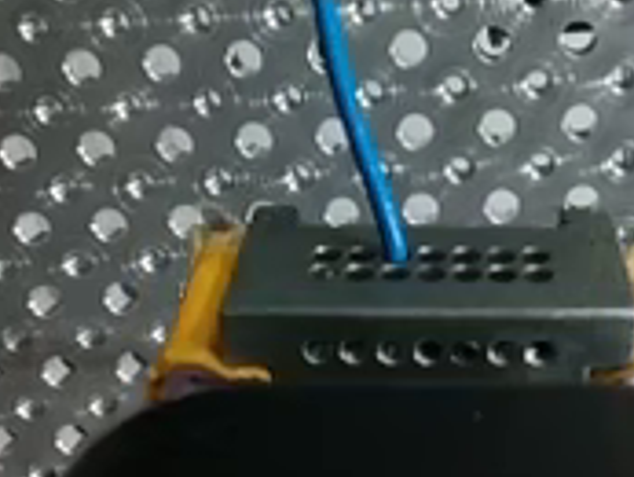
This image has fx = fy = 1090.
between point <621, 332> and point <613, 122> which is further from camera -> point <613, 122>
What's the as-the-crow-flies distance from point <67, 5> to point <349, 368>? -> 18.3 cm
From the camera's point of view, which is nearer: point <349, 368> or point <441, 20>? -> point <349, 368>
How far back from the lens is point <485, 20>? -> 25.6 cm
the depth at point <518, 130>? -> 26.4 cm
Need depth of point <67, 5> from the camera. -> 27.1 cm
